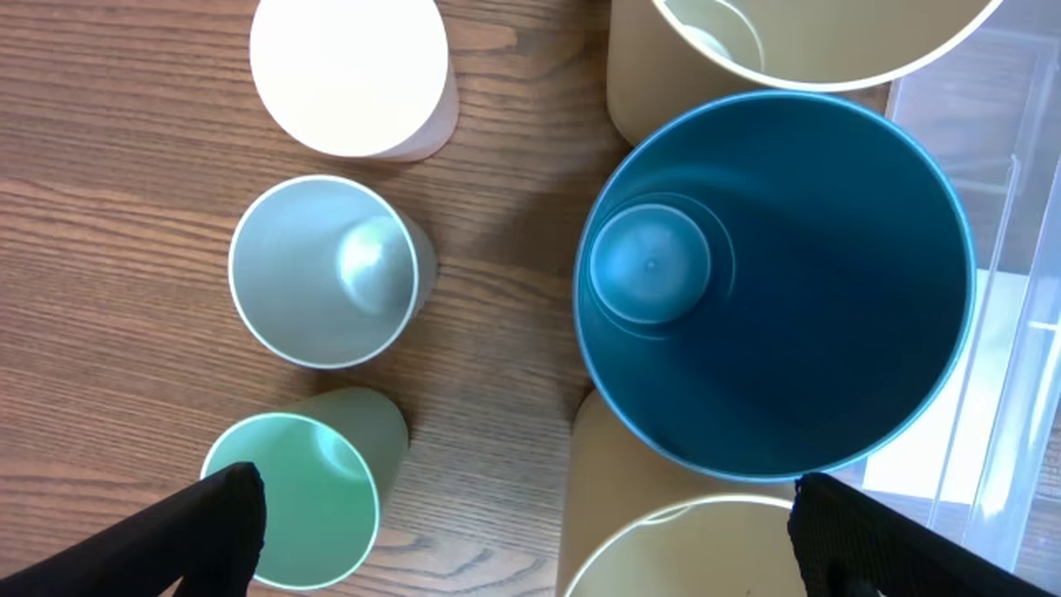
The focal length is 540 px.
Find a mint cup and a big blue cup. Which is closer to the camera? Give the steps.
Mint cup: pixel (325, 448), depth ~ 30.4 cm
Big blue cup: pixel (775, 272), depth ~ 21.5 cm
Depths: 21.5 < 30.4
Closer: big blue cup
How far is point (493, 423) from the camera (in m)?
0.300
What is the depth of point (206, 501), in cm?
7.9
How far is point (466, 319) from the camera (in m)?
0.295
